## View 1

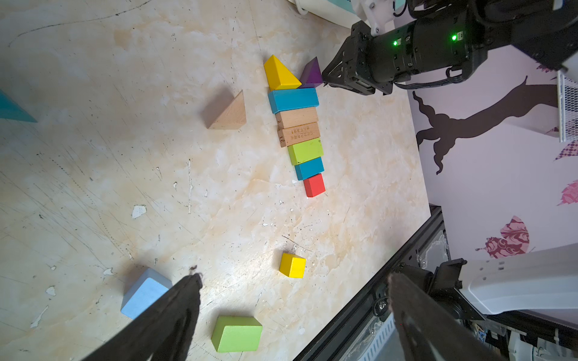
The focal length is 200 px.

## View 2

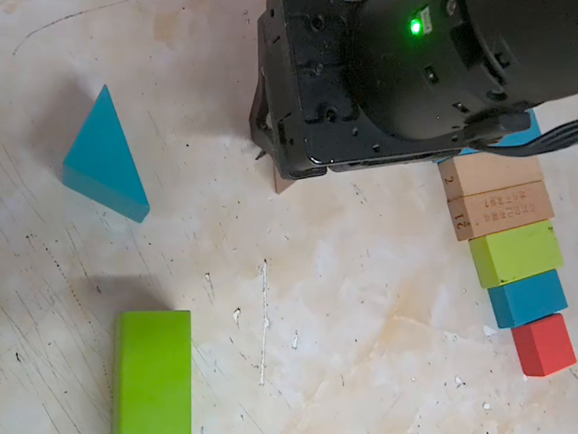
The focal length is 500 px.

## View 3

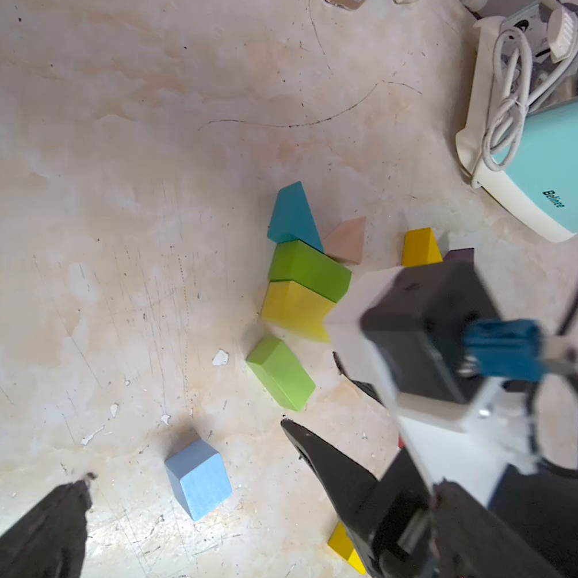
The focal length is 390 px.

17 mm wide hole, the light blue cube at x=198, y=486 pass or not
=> No.
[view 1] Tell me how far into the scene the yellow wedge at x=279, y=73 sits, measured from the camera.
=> 287 mm or so.
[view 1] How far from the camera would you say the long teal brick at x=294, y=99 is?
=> It's roughly 315 mm from the lens.
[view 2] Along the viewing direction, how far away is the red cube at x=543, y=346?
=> Its depth is about 303 mm.
